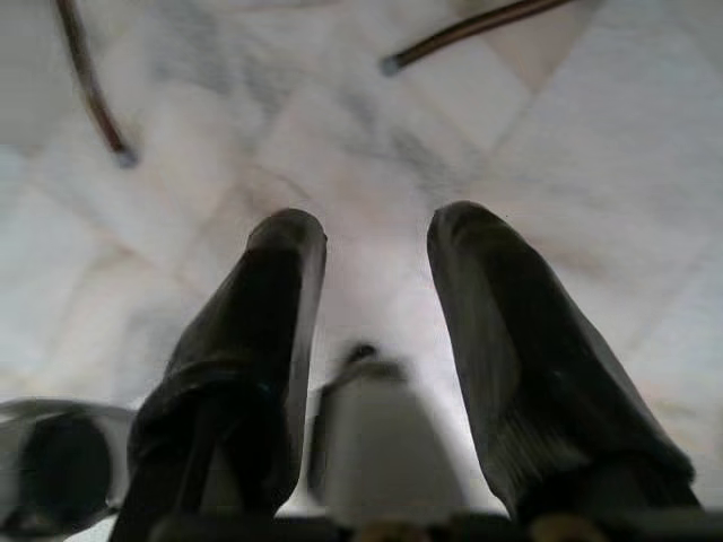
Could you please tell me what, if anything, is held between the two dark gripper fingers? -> Nothing
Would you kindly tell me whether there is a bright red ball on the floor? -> No, there is no bright red ball on the floor.
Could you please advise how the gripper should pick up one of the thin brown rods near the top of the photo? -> Grip gently across its narrow width
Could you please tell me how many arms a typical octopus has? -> Eight arms
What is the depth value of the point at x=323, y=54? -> 663 millimeters
